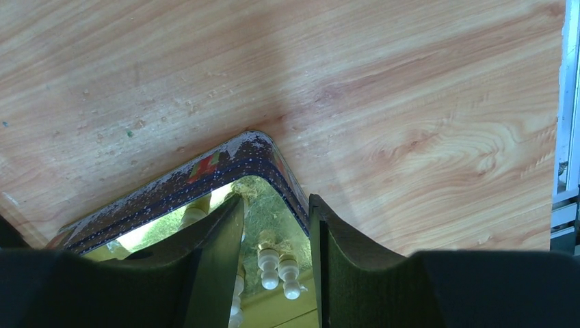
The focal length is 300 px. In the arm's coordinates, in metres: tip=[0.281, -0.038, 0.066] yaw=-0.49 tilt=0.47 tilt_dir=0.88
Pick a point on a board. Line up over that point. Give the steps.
Board: at (397, 91)
Where the gripper would land: (275, 200)
Offset right in the picture ≈ 0.079 m
Offset up in the picture ≈ 0.045 m
Picture right, in the arm's axes = (cos(yaw), sin(yaw)) = (cos(-0.49), sin(-0.49)) = (0.882, -0.471)
Picture up, in the arm's axes = (-sin(yaw), cos(yaw)) = (0.471, 0.882)
Move = offset right × picture right + offset up × picture up = 0.079 × (0.882, -0.471) + 0.045 × (0.471, 0.882) = (0.091, 0.002) m
New position = tip + move = (0.281, -0.038) + (0.091, 0.002) = (0.372, -0.036) m
Distance to move = √(0.091² + 0.002²) = 0.091 m
Lined up to begin with (within 0.02 m)? 0.091 ≥ 0.02, so no
